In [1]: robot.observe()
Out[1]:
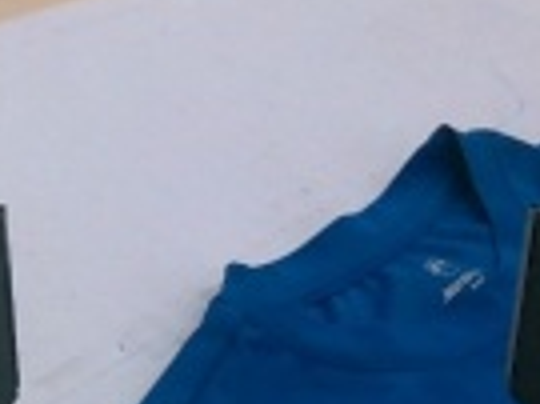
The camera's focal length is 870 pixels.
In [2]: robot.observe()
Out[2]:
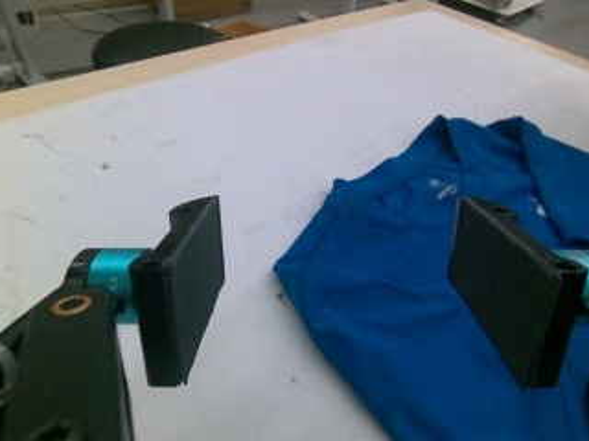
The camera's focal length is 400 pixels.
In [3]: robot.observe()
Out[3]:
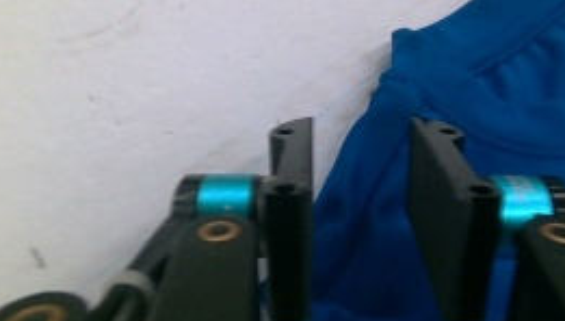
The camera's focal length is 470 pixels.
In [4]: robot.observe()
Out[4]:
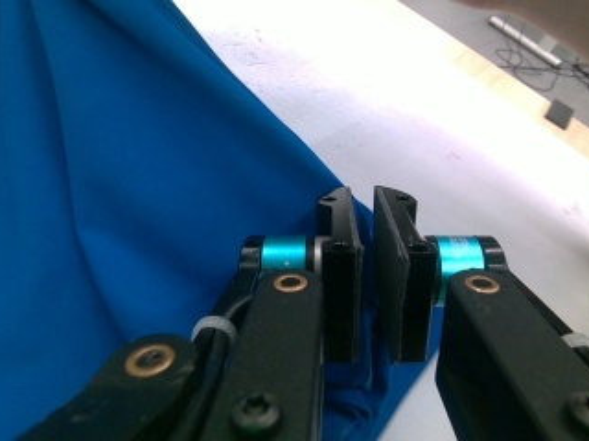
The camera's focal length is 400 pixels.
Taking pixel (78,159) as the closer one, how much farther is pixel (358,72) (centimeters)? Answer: 12.8
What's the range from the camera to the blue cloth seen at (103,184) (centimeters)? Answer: 12.3
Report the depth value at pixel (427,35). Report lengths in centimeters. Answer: 31.8
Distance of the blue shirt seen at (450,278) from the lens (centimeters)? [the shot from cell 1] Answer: 29.6
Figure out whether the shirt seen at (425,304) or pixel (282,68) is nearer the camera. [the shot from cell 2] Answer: shirt seen at (425,304)
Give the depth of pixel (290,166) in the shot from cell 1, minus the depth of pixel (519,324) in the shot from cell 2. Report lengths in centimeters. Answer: 26.8
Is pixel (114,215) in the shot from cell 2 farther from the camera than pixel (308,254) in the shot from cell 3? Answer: yes
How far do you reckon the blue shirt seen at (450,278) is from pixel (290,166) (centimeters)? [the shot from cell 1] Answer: 8.3
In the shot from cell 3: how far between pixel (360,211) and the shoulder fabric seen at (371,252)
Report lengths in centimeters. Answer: 0.9
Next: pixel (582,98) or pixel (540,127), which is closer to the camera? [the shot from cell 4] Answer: pixel (540,127)
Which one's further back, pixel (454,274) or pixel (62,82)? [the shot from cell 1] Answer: pixel (62,82)
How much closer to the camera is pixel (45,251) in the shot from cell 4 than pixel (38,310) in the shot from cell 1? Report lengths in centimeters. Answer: 15.5
